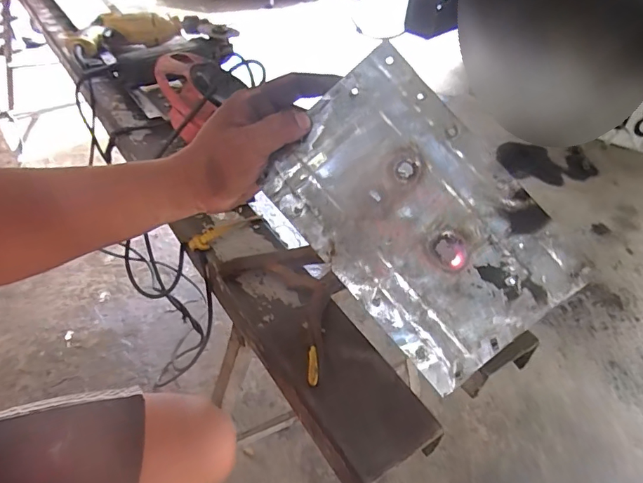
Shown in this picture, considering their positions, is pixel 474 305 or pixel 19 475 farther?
pixel 19 475

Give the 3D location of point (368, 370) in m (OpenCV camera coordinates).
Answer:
(0.048, 0.132, 0.467)

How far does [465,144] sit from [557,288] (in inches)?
5.48

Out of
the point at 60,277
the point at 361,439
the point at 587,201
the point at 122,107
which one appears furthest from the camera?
the point at 587,201

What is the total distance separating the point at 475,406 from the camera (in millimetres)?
970

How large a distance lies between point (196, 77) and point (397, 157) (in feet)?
1.36

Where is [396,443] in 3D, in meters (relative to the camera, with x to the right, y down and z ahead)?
(0.067, 0.180, 0.405)

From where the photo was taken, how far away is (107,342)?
1.01m

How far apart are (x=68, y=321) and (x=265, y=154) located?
89.7 centimetres

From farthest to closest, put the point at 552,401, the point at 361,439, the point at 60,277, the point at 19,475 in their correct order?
the point at 60,277, the point at 552,401, the point at 19,475, the point at 361,439

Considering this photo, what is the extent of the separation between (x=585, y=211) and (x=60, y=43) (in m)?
1.60

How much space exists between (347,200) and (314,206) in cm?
2.9

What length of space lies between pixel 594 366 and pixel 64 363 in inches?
47.33

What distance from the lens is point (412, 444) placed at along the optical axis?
1.337 ft

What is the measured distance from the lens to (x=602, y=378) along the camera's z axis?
3.486 ft

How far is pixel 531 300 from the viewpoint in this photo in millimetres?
370

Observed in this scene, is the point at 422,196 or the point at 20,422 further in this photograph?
the point at 20,422

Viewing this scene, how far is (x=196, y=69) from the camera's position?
2.217ft

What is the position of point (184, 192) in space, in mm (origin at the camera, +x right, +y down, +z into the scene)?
(-114, -41, 376)

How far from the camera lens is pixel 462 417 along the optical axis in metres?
0.95

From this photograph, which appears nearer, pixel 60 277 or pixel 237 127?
pixel 237 127

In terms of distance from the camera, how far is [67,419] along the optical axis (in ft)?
1.66

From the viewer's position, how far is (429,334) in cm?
38.0
